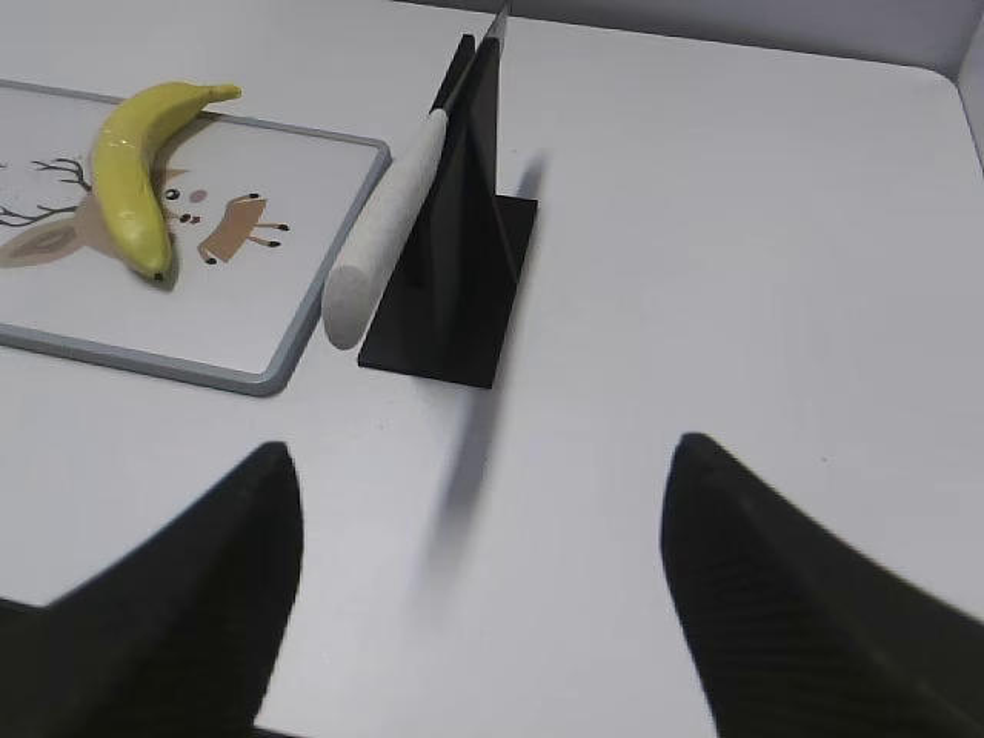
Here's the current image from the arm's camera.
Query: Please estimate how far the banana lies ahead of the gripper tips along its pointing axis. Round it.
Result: 37 centimetres
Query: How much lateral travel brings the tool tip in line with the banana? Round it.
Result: left 21 centimetres
